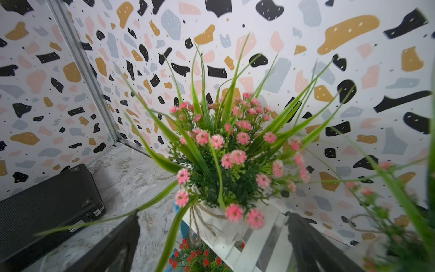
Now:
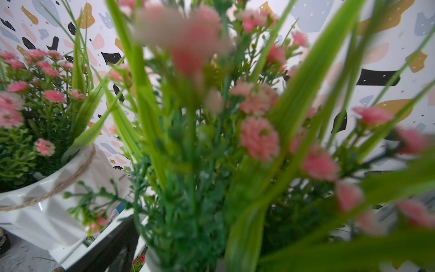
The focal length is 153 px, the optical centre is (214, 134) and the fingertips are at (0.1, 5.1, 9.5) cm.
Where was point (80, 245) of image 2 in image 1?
[233, 247]
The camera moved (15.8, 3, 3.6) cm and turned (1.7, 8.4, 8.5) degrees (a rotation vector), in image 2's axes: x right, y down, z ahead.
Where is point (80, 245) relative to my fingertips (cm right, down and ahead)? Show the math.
In image 1: (233, 247)
Lens distortion: small
Without the rotation = (233, 247) rotated by (-1.7, -8.4, -8.5) degrees = (228, 250)
Shift in x = 228 - 80 = 148 px
Pixels from centre = 228 - 214 = 14 px
Depth = (focal length × move right - pixels from centre × move ahead) / shift = (153 × 15.8 - 14 × 3.6) / 148 = (2417.4 - 50.4) / 148 = 2367 / 148 = 16.0 cm
Right of the camera ≈ -14.1 cm
Down from the camera ≈ 10.9 cm
Offset = (right, down, depth) - fingertips = (-14.1, 10.9, 16.0) - (0.1, 5.1, 9.5) = (-14.2, 5.8, 6.5) cm
Between the fingers? no
